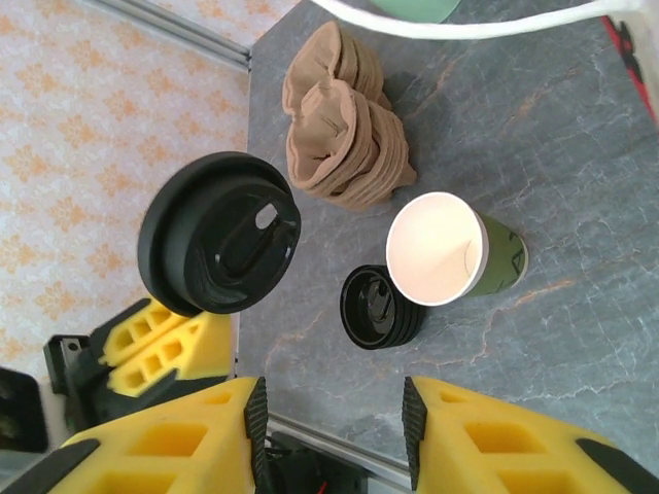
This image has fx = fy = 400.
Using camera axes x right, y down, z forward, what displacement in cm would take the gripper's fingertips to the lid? (-5.3, -3.3, 9.6)
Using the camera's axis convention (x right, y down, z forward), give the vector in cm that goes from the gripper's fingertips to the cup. (9.7, -2.9, 28.4)
